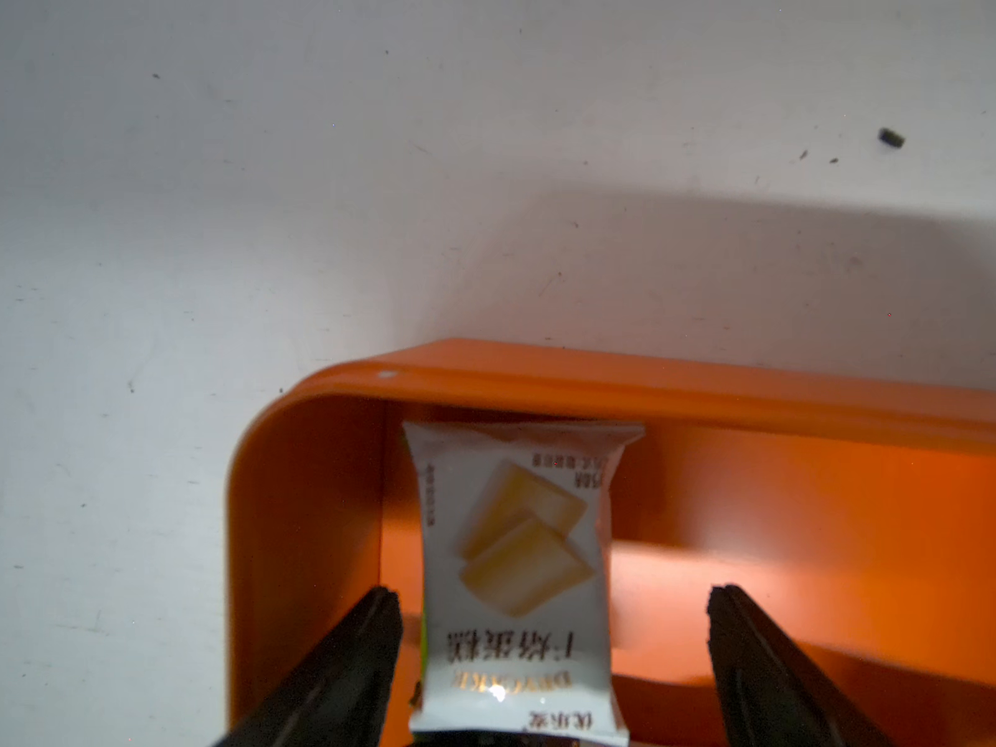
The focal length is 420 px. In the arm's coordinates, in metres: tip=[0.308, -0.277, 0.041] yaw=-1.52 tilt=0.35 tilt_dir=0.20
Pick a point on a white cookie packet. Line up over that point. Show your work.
White cookie packet: pixel (514, 562)
Spot straight below the gripper: (556, 603)
Error right in the picture: about -0.009 m
Error up in the picture: about 0.011 m
Picture right, in the arm's axes = (cos(yaw), sin(yaw)) = (cos(-1.52), sin(-1.52)) = (0.051, -0.999)
Picture up, in the arm's axes = (-sin(yaw), cos(yaw)) = (0.999, 0.051)
Move = error right * picture right + error up * picture up = -0.009 * (0.051, -0.999) + 0.011 * (0.999, 0.051) = (0.011, 0.010) m
Target = tip + move = (0.308, -0.277) + (0.011, 0.010) = (0.319, -0.267) m
Length of the move = sqrt(0.011^2 + 0.010^2) = 0.015 m
Lined up before moving (within 0.02 m)? 0.015 < 0.02, so yes
